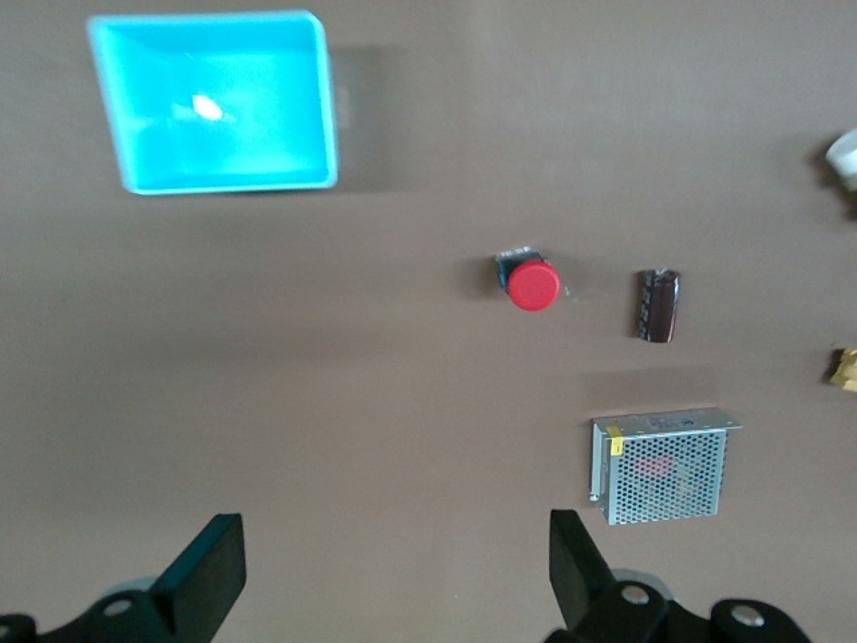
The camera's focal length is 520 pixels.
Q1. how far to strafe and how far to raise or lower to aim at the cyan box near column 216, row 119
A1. Left by 16.3 centimetres, up by 20.5 centimetres

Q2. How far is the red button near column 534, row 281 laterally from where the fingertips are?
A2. Right by 8.6 centimetres

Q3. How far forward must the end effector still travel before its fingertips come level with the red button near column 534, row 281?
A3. 22.8 centimetres

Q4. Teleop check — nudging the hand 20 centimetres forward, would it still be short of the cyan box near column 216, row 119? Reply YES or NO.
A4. YES

